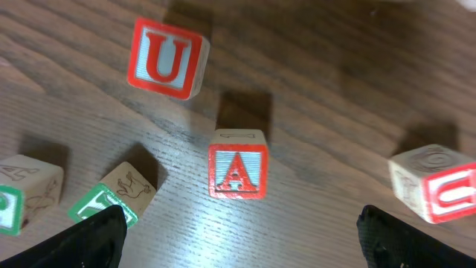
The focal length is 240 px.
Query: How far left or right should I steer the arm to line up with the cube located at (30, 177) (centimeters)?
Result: 12 centimeters left
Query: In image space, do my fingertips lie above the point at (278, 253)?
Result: yes
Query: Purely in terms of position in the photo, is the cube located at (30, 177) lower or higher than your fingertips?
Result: higher
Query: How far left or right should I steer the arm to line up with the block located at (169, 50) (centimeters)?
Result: 3 centimeters left
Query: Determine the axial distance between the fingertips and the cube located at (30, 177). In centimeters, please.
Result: 4 centimeters
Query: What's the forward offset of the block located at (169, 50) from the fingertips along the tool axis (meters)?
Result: 0.04 meters
